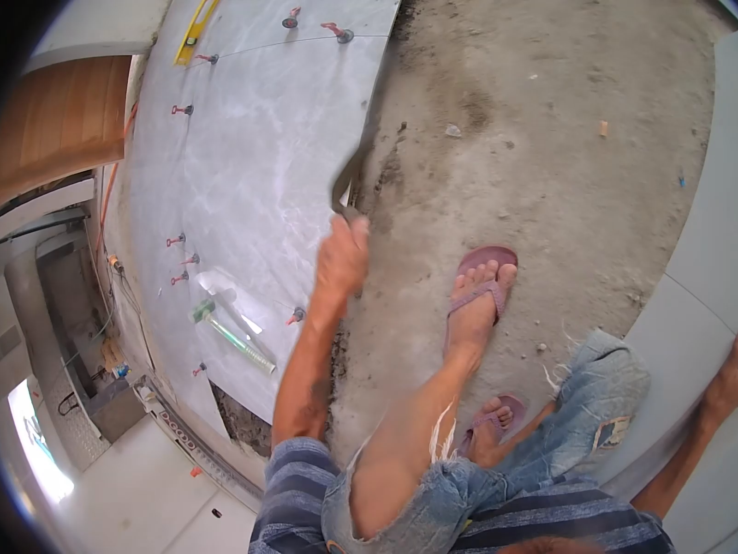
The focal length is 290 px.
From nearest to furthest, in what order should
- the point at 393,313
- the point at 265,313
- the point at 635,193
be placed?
the point at 635,193, the point at 393,313, the point at 265,313

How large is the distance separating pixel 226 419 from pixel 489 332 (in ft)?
4.547

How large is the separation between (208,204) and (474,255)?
2.179ft

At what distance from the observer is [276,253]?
2.045 feet

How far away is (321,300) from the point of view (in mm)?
373

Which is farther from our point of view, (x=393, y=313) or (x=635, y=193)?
(x=393, y=313)

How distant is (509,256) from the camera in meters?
0.431

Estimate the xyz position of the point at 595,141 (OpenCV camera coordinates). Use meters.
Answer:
(0.364, -0.229, 0.315)

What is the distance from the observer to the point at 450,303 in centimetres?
50.4

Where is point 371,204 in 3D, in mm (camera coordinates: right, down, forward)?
(3, -135, 521)

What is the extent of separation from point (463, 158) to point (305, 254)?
358 mm

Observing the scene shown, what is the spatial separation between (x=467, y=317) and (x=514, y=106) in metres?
0.372

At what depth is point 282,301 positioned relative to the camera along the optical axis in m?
0.662

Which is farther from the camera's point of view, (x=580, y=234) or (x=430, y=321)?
(x=430, y=321)

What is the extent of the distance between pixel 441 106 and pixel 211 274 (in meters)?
0.752

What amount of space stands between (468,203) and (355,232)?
198mm

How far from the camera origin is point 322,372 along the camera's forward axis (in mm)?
352

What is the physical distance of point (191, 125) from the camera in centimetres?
61.4

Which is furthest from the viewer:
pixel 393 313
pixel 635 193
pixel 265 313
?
pixel 265 313

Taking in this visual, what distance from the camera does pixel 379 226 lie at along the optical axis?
0.530 m

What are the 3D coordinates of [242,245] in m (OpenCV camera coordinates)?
(-0.321, -0.080, 0.667)

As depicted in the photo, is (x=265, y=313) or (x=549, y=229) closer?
(x=549, y=229)

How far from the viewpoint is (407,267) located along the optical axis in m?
0.535
